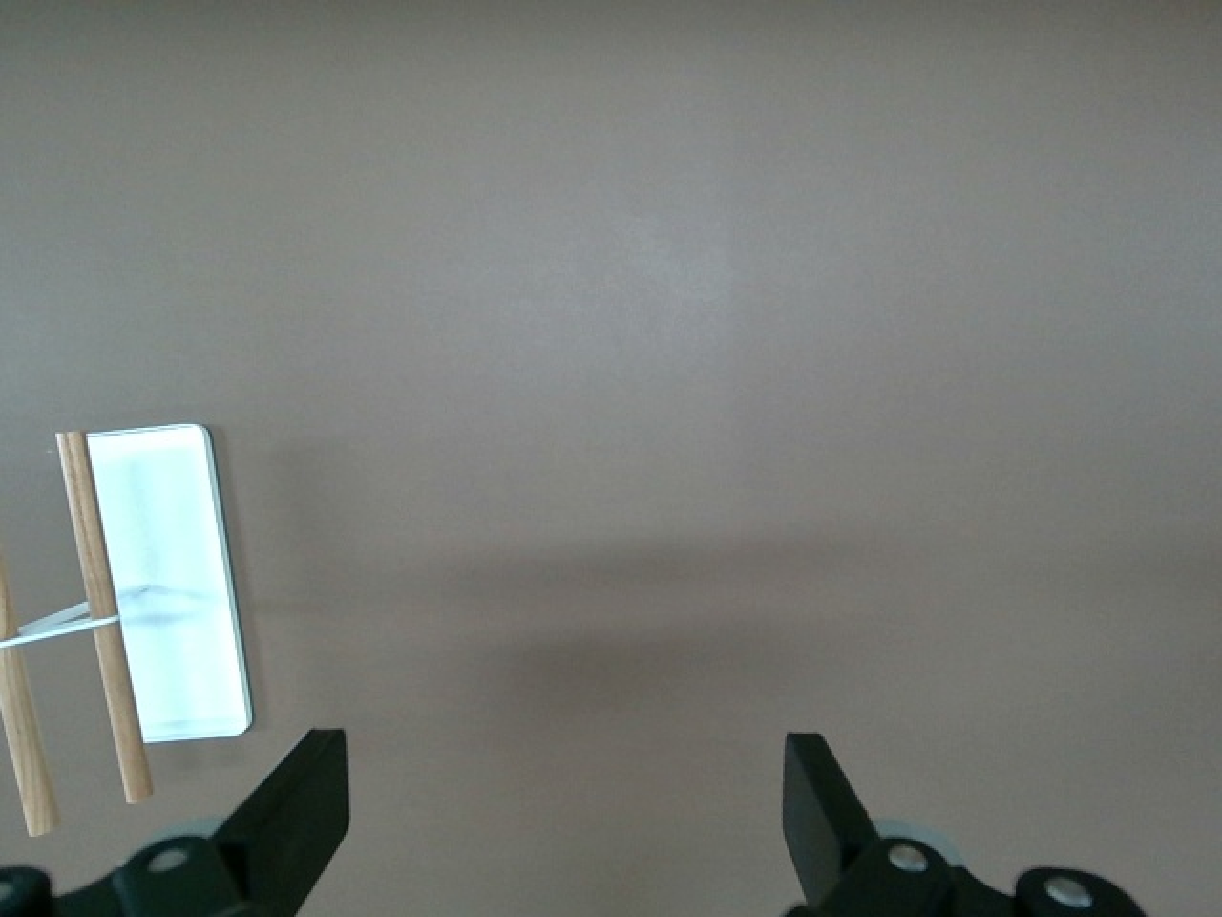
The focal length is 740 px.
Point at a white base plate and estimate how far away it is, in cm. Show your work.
Location: (155, 472)
Edge pixels: (147, 428), (198, 737)
Size in pixels = sqrt((198 - 147)^2 + (737 - 428)^2) = 313 px
Actual size: about 24.0 cm
Depth = focal length * actual size / size in pixels = 740 * 24.0 / 313 = 56.7 cm
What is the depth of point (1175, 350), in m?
0.523
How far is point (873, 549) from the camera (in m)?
0.544
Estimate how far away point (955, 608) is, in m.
0.547
